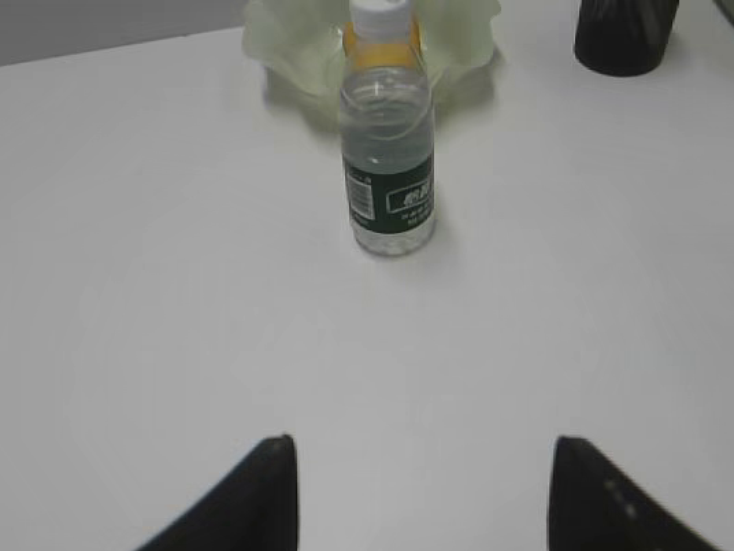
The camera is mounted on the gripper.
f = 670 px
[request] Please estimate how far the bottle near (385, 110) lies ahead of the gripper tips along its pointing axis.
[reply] 0.291 m ahead.
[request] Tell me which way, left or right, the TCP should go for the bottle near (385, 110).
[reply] Left!
